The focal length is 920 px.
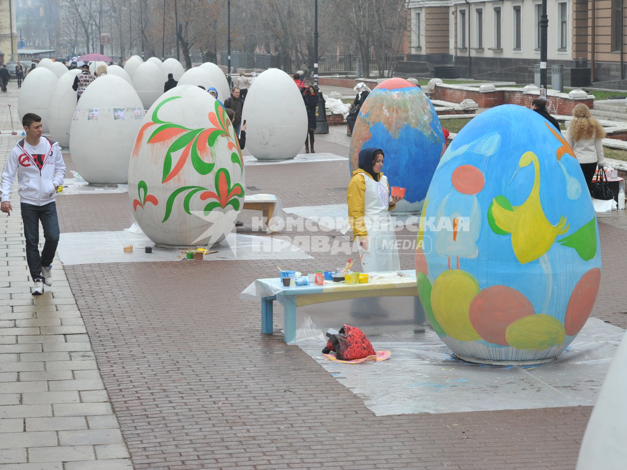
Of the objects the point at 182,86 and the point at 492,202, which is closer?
the point at 492,202

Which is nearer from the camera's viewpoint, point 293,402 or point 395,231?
point 293,402

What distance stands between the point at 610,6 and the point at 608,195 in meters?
29.3

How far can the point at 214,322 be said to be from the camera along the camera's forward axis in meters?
8.84

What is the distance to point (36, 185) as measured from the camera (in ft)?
31.3

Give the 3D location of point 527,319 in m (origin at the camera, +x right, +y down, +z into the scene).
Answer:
(1.66, 0.66, 7.10)

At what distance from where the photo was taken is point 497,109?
24.7ft

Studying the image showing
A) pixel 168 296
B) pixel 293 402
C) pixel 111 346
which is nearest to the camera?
pixel 293 402

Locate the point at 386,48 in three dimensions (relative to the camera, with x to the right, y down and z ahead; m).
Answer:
(4.38, -11.26, 55.19)

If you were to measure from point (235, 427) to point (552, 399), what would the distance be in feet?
7.55

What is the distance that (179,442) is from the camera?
5866 millimetres

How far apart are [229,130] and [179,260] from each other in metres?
1.94

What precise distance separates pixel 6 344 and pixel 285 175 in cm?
1236

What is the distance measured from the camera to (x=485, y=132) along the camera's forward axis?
7362 millimetres

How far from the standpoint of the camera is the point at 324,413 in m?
6.40

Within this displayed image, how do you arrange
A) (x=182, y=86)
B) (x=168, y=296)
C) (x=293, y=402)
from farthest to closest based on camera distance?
(x=182, y=86) > (x=168, y=296) > (x=293, y=402)

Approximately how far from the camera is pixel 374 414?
6.36m

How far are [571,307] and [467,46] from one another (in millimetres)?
52057

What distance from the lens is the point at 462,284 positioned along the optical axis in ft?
23.4

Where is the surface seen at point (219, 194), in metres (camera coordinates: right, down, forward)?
(-1.24, -0.54, 12.12)

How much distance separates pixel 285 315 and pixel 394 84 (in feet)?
25.1

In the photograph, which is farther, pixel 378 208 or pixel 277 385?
pixel 378 208

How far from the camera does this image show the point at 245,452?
5691 mm
